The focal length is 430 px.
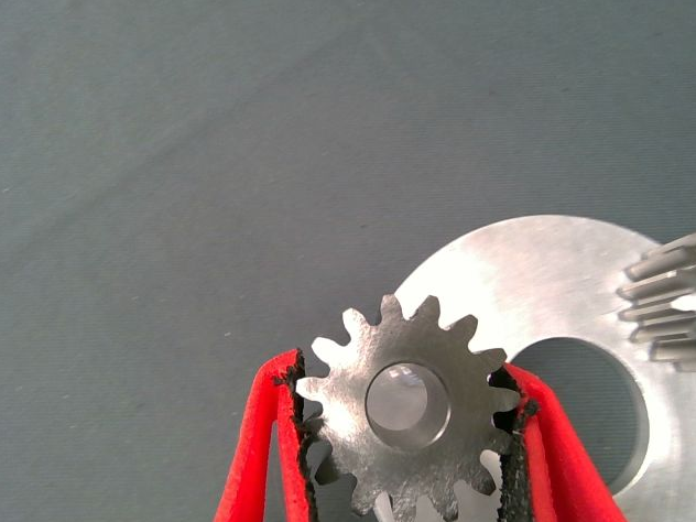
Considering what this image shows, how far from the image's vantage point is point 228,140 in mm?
163

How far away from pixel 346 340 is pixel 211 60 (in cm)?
12.4

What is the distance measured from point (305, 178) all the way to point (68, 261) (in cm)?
9.1

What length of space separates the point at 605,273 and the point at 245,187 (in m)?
0.128

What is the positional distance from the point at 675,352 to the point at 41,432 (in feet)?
0.670

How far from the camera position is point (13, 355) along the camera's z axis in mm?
148

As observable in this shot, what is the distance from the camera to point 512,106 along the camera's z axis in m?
0.163

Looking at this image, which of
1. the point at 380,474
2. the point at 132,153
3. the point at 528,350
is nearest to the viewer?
the point at 380,474

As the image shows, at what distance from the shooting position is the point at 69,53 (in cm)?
17.7

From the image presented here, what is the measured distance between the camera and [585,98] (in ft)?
0.534

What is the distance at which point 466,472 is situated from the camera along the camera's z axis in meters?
0.073

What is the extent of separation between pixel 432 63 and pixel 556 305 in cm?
10.4

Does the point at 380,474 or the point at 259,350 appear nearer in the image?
the point at 380,474

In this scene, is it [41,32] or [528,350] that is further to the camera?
[41,32]

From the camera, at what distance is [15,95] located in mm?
173

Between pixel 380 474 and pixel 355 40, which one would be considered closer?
pixel 380 474

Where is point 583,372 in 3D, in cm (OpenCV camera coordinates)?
(7.7, 3.7, 13.8)

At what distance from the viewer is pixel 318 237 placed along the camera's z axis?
0.153m

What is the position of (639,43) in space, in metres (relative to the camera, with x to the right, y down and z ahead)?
(0.116, -0.087, 0.168)

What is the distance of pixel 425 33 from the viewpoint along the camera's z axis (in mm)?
172

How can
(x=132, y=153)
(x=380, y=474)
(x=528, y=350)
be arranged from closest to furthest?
1. (x=380, y=474)
2. (x=528, y=350)
3. (x=132, y=153)

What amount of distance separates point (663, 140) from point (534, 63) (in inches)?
2.22

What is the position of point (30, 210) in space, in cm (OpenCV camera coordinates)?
(-11.9, -1.9, 16.0)
